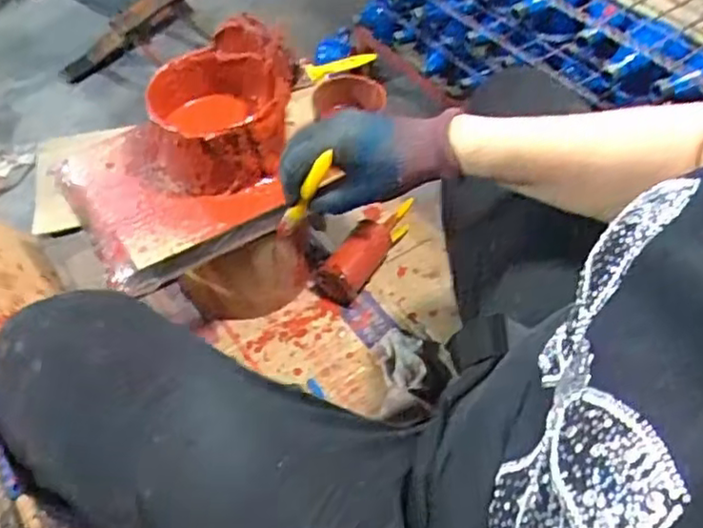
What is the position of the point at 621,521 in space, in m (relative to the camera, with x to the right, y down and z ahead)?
(0.082, 0.078, 0.199)

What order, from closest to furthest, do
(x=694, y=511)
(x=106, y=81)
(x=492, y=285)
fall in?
(x=694, y=511), (x=492, y=285), (x=106, y=81)

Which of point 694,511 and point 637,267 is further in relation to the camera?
point 637,267

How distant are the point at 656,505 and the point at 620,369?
0.205 feet

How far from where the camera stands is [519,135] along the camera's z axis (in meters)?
0.509

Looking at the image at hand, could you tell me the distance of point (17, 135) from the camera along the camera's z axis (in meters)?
1.400

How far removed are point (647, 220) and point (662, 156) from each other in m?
0.240

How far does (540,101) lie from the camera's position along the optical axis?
653mm

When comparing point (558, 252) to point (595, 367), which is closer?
point (595, 367)

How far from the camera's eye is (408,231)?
1.070m

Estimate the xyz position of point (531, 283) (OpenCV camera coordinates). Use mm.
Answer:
(152, 17, 553)

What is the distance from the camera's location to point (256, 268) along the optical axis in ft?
3.237

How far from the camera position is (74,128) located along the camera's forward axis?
1.411 m

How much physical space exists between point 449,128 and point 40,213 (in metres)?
0.881

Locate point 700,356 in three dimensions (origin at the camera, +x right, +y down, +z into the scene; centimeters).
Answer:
(12.2, 3.2, 22.9)

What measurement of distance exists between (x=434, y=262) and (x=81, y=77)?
2.969 feet

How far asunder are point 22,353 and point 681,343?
361mm

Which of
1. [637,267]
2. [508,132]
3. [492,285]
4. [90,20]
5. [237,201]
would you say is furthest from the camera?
[90,20]

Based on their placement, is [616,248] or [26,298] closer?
[616,248]

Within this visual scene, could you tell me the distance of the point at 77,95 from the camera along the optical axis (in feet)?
4.655

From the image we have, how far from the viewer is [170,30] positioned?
1.474 metres

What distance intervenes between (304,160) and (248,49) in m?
0.372

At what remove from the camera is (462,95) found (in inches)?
44.30
